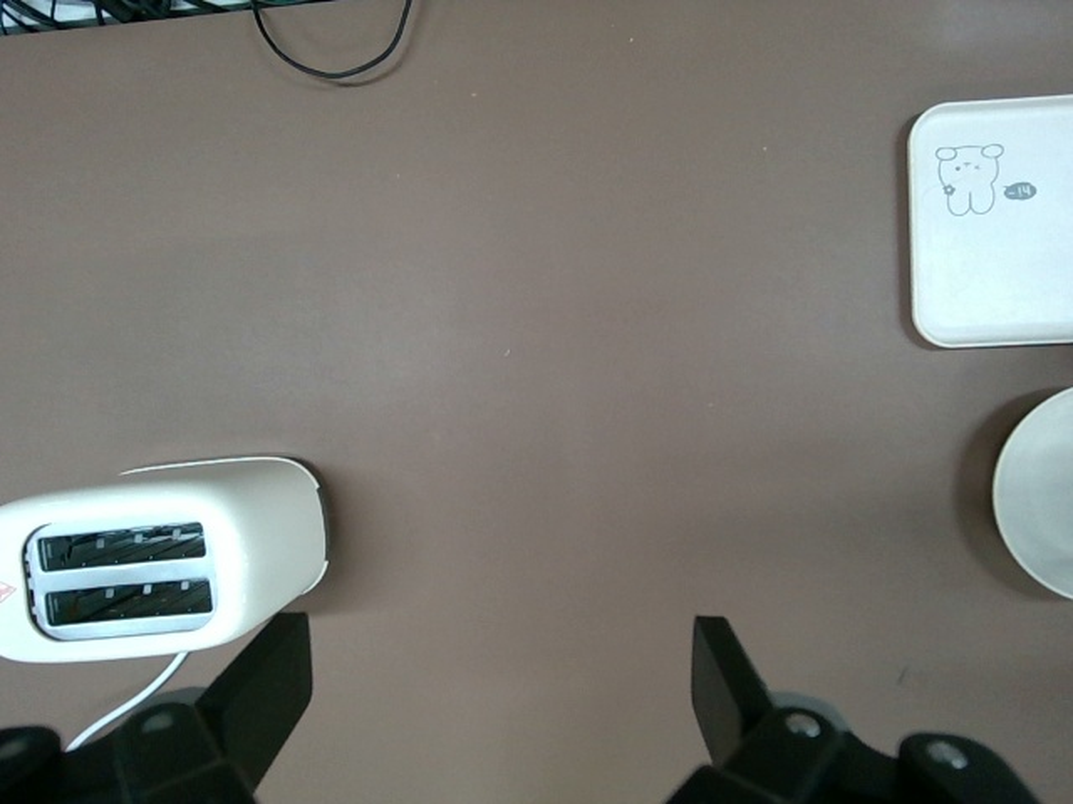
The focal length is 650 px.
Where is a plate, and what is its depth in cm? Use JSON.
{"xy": [990, 159], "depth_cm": 58.9}
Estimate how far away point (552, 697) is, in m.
0.63
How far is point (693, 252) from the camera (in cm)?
61.0
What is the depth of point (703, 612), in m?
0.62
